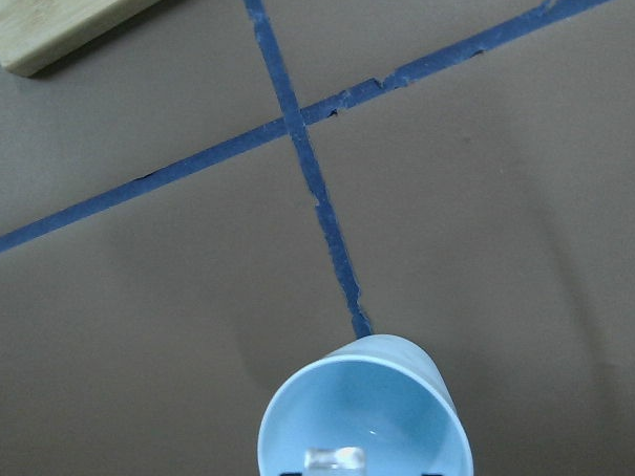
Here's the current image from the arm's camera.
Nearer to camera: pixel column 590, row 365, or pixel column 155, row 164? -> pixel column 590, row 365
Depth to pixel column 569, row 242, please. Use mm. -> 227
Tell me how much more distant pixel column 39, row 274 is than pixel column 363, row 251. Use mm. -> 55
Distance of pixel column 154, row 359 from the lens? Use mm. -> 287
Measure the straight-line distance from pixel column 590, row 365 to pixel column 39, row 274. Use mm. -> 316
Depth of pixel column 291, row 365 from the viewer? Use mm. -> 265
